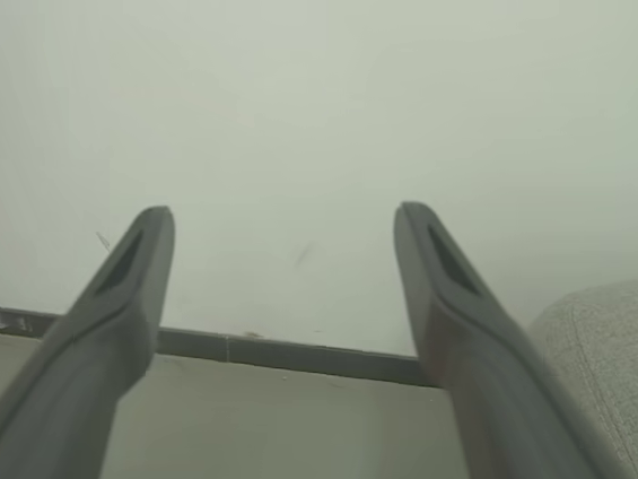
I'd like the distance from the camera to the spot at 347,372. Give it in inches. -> 31.7 in
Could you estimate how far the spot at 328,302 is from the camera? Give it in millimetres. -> 750 mm
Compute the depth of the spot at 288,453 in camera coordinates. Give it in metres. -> 0.691 m
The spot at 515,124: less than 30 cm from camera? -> no
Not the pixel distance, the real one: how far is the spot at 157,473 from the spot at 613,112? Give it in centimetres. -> 64.2 cm
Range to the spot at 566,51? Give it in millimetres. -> 567 mm
